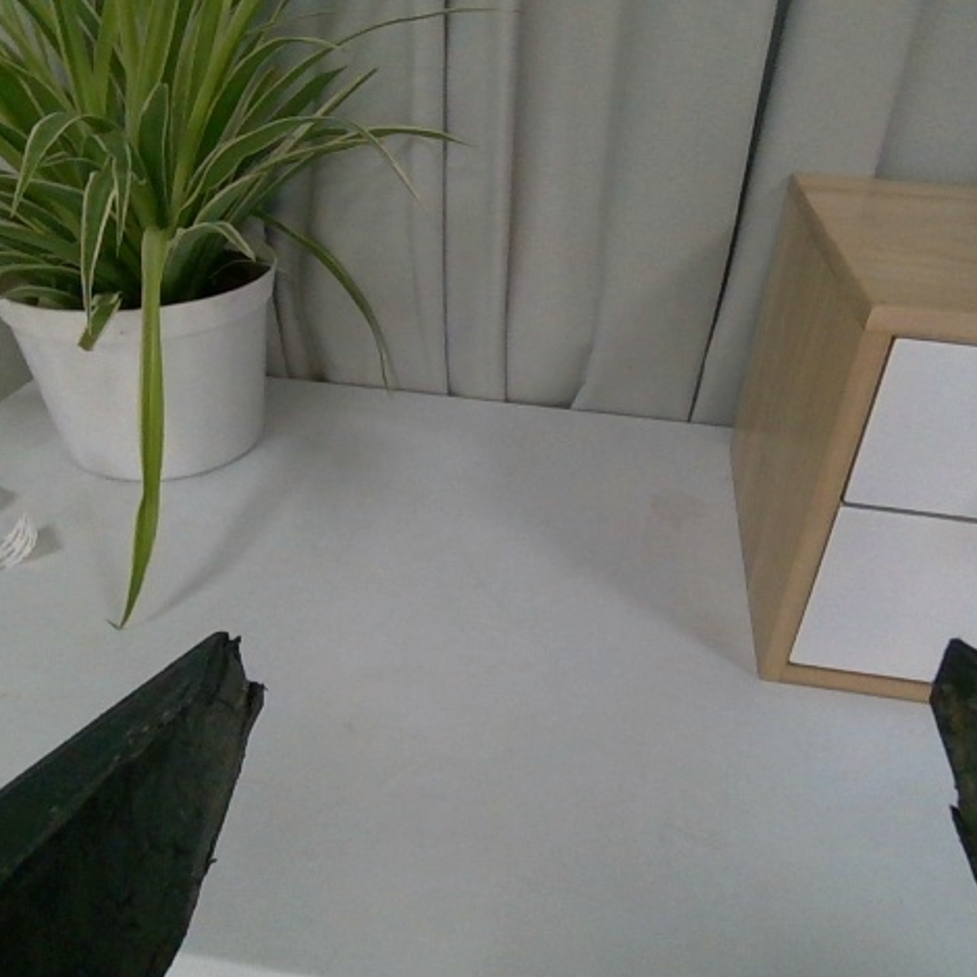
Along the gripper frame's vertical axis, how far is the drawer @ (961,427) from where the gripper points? Down 7.8 cm
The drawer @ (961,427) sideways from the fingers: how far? Right 18.5 cm
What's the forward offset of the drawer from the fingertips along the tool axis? 24.3 cm
